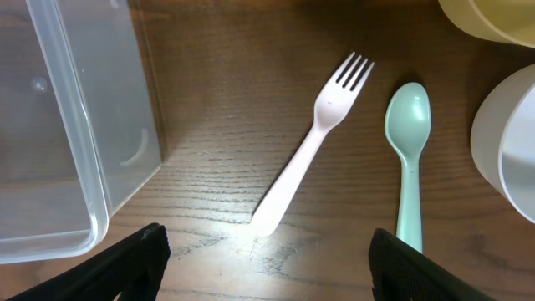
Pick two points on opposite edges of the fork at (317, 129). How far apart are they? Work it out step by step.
Real span ≈ 16.5 cm
Edges: (257, 234), (360, 56)
Apparent span = √((360 − 257)² + (234 − 56)²) = 206 px
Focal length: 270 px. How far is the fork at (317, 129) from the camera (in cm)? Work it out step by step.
Distance = focal length × real span ÷ apparent span = 270 × 16.5 ÷ 206 = 21.6 cm
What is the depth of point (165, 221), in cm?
23.8
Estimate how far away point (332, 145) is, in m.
0.214
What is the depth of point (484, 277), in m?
0.235
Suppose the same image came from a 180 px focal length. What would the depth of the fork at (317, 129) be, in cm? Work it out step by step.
Distance = focal length × real span ÷ apparent span = 180 × 16.5 ÷ 206 = 14.4 cm
